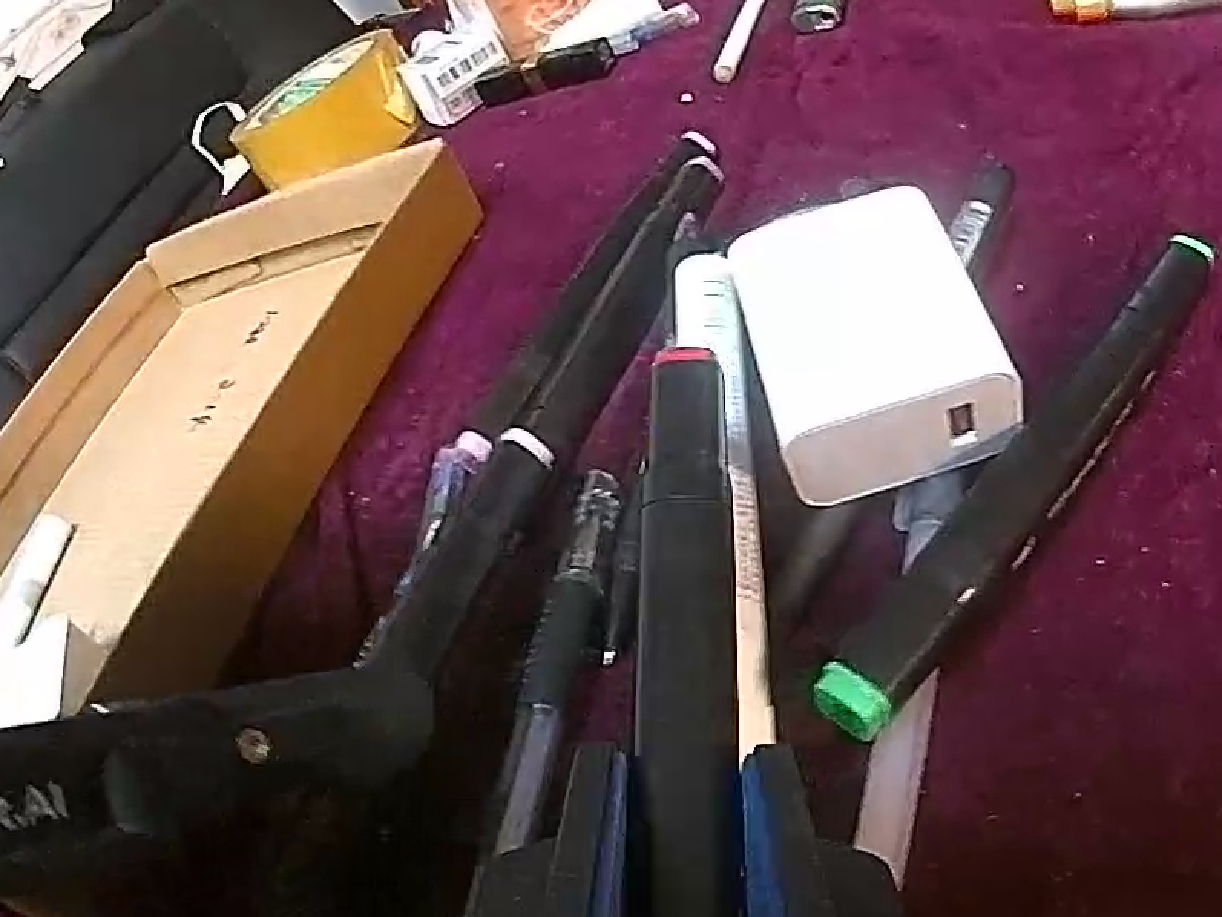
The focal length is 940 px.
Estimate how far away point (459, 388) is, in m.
0.29
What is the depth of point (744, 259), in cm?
19.7
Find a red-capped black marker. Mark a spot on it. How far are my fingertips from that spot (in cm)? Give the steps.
Where the fingertips would meet: pixel (679, 782), depth ≈ 12.9 cm
Red-capped black marker: pixel (687, 696), depth ≈ 12.5 cm
Forward = object depth - fingertip depth = 12.5 - 12.9 = -0.4 cm
Right of the fingertips ≈ 0.1 cm
Down from the fingertips ≈ -1.3 cm
Total distance = √(forward² + right² + down²) = √((-0.4)² + 0.1² + (-1.3)²) = 1.4 cm
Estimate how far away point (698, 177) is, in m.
0.29
